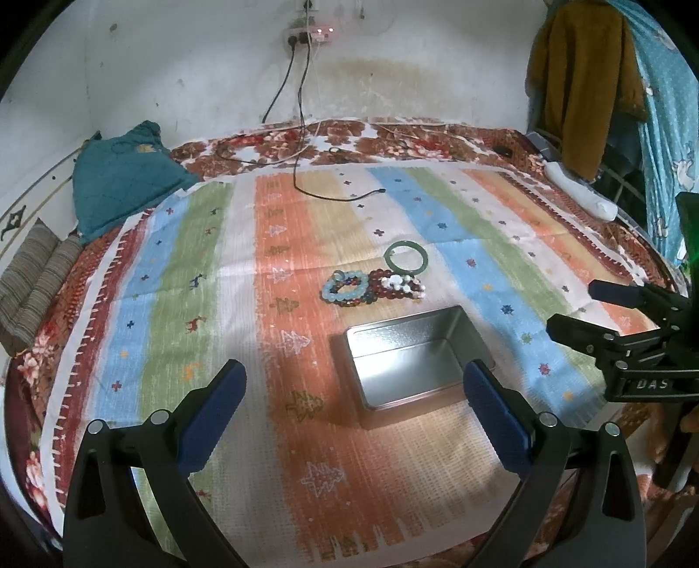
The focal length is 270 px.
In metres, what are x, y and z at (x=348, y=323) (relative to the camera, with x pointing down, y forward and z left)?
(0.047, 0.358, 0.008)

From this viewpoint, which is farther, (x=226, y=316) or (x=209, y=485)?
(x=226, y=316)

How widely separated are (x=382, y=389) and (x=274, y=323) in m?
0.162

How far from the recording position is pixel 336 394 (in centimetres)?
28.2

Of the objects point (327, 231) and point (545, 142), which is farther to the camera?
point (545, 142)

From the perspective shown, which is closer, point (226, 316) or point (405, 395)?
point (405, 395)

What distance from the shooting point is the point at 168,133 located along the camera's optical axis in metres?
0.764

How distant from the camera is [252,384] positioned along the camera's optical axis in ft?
0.908

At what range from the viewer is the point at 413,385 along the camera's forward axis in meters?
0.295

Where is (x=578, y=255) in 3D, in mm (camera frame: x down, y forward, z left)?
(-87, 522, -589)

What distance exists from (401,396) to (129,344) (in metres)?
0.396

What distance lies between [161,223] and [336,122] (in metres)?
0.745

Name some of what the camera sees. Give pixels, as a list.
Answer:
- striped pillow (32, 278)
- teal cushion (127, 184)
- black charging cable (341, 199)
- dark-red bead bracelet (385, 291)
- light-blue bead bracelet (329, 294)
- green bangle (406, 258)

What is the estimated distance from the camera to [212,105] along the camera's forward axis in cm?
75.7

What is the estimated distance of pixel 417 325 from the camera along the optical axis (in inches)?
11.85

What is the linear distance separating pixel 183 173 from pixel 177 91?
17.39 inches

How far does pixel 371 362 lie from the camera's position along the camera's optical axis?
313 millimetres

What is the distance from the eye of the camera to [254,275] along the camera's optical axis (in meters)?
0.407
